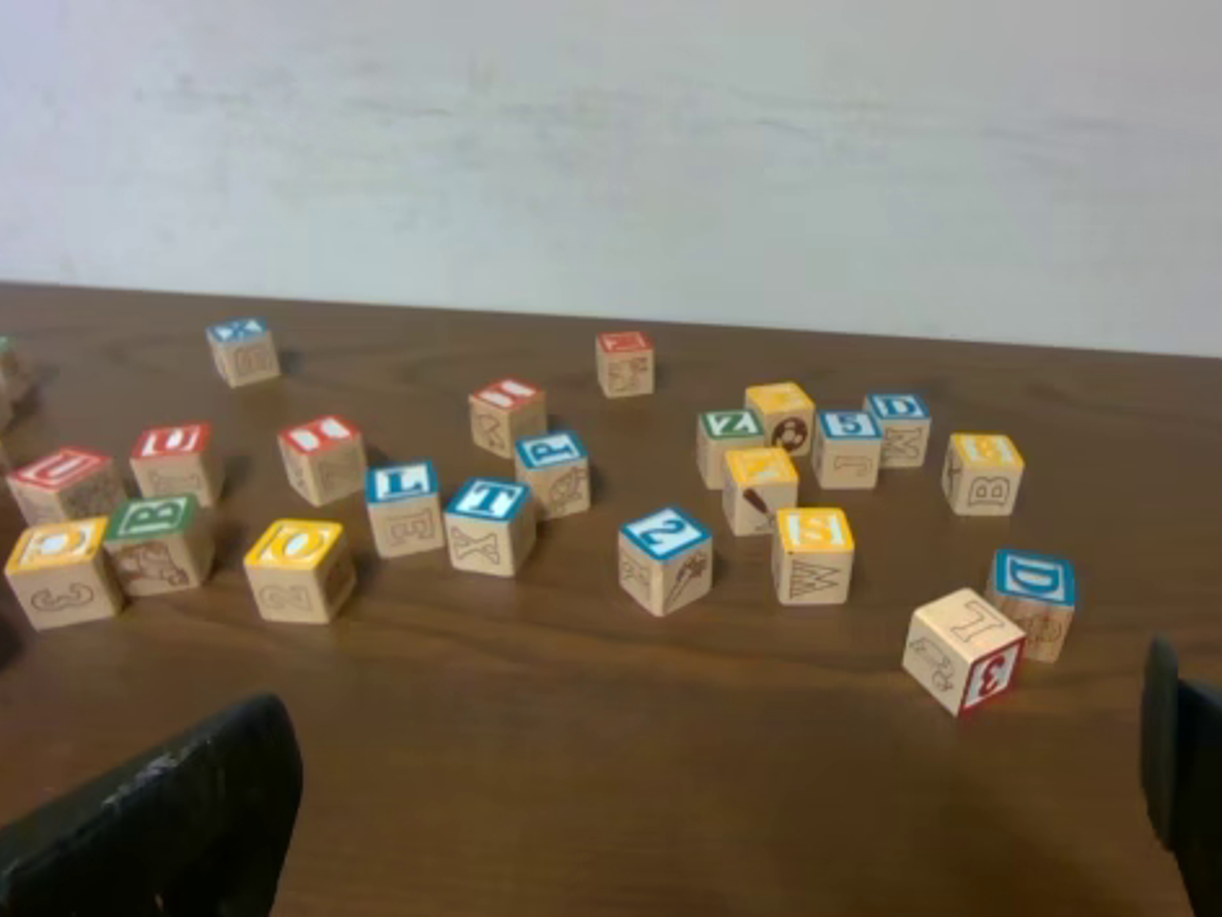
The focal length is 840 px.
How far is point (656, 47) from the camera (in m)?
0.527
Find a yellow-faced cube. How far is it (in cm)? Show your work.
Location: (985, 457)
Opposite edges: (943, 474), (1021, 474)
Apparent size = 1021 - 943 = 78 px
True size ≈ 3.7 cm
Depth = focal length * true size / apparent size = 840 * 3.7 / 78 = 39.8 cm
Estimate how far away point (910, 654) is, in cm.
32.2
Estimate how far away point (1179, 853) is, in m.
0.090
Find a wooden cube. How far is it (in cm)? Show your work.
Location: (966, 643)
Opposite edges: (920, 610), (1005, 690)
Apparent size = sqrt((1005 - 920)^2 + (690 - 610)^2) = 117 px
True size ≈ 4.5 cm
Depth = focal length * true size / apparent size = 840 * 4.5 / 117 = 32.3 cm
